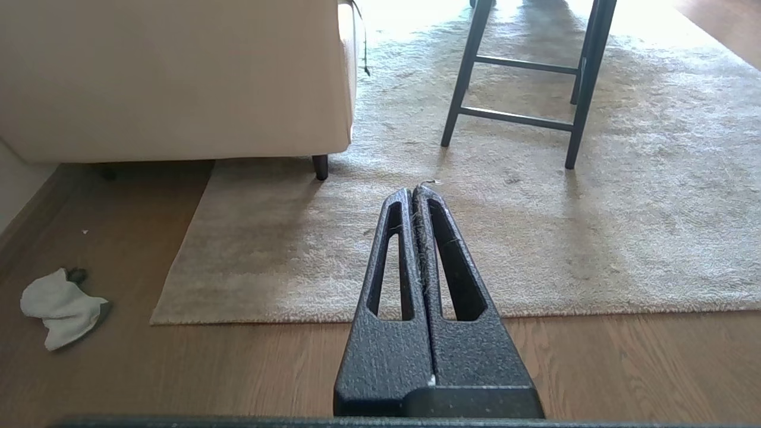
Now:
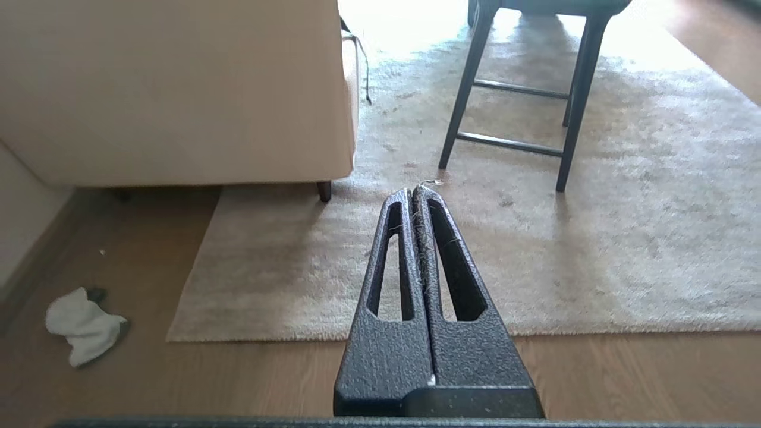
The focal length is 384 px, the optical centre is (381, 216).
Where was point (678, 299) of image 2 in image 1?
[698, 277]
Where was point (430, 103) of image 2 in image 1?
[431, 82]
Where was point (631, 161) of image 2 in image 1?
[643, 138]
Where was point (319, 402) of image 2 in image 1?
[314, 387]
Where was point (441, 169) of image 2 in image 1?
[443, 146]
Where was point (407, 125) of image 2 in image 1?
[408, 103]
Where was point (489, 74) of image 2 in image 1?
[492, 53]
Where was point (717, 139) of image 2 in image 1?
[734, 115]
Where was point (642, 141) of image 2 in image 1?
[655, 118]
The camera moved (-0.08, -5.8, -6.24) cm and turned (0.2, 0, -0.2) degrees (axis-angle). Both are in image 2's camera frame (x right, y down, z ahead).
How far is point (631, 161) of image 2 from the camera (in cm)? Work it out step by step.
Match in image 1: (643, 138)
Lens distortion: small
Without the rotation = (643, 138) rotated by (-0.2, 0, 0.2) degrees = (643, 140)
Disparity in y = 140 - 161 = -21 px
Pixels from centre = 140 - 216 = -76 px
Depth = (focal length * move down - pixels from centre * move ahead) / disparity = (384 * (-5.8) - (-76) * (-6.24)) / (-21) = (-2227.2 - 474.24) / (-21) = -2701.44 / (-21) = 128.6 cm
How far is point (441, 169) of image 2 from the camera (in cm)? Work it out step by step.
Match in image 1: (443, 146)
Lens distortion: small
Without the rotation = (443, 146) rotated by (-0.2, 0, 0.2) degrees = (443, 148)
Disparity in y = 148 - 169 = -21 px
Pixels from centre = 148 - 216 = -68 px
Depth = (focal length * move down - pixels from centre * move ahead) / disparity = (384 * (-5.8) - (-68) * (-6.24)) / (-21) = (-2227.2 - 424.32) / (-21) = -2651.52 / (-21) = 126.3 cm
